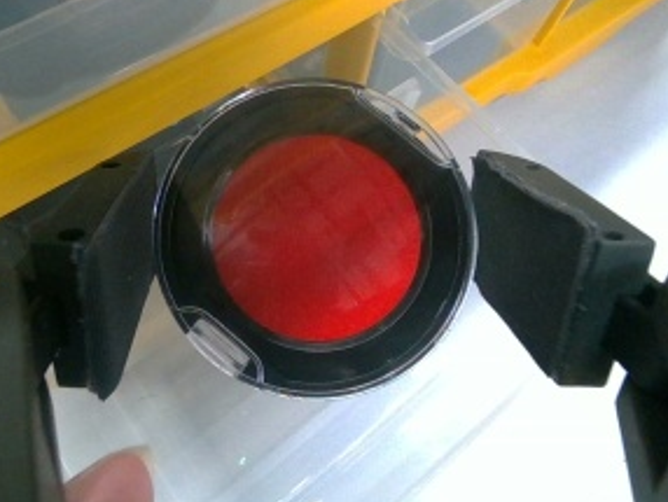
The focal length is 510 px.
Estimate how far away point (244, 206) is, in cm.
8.9
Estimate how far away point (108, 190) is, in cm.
8.8
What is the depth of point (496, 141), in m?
0.246
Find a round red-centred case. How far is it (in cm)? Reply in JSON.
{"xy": [316, 239], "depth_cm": 8.9}
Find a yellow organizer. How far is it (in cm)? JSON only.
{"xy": [136, 80], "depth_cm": 10.5}
